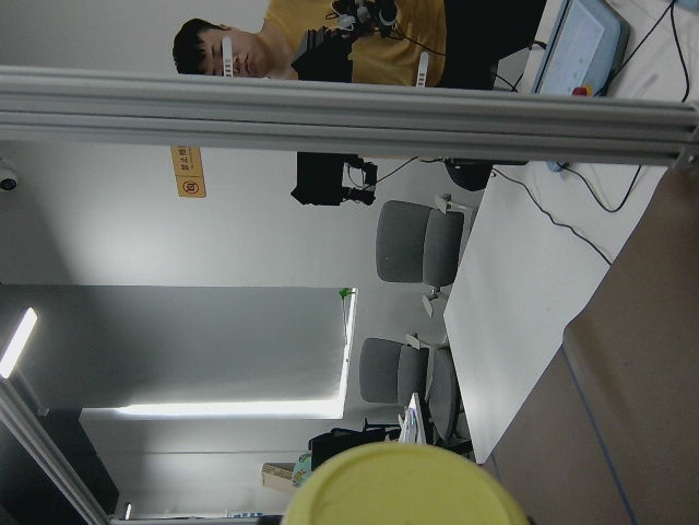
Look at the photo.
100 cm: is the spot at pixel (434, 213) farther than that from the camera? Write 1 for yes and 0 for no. 1
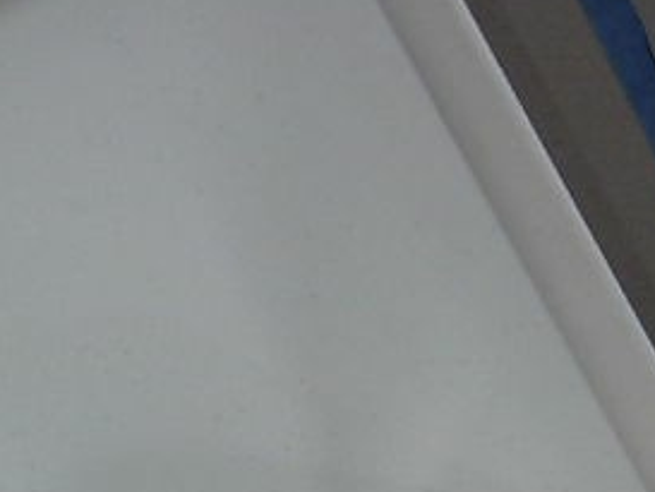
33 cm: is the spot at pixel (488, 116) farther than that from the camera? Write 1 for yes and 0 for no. 0
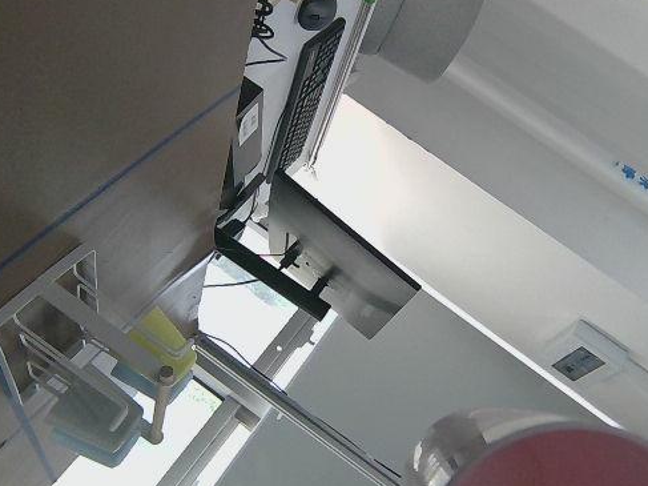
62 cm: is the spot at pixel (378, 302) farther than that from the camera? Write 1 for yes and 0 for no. 1
